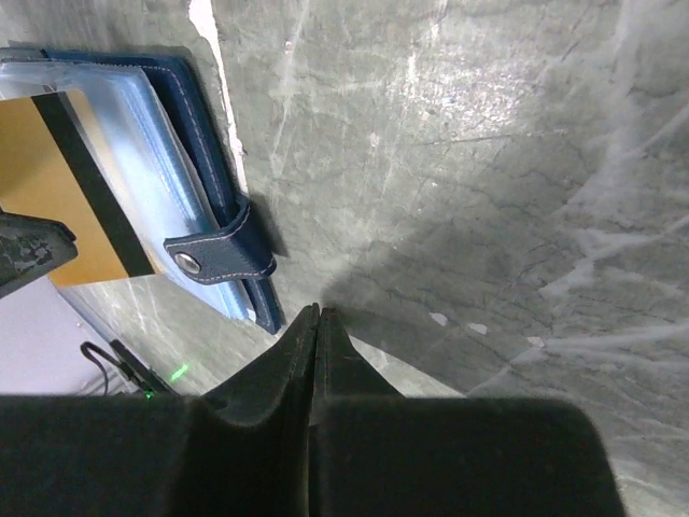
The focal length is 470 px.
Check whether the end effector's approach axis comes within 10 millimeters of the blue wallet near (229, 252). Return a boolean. False
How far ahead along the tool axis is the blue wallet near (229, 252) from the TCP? About 0.012 meters.
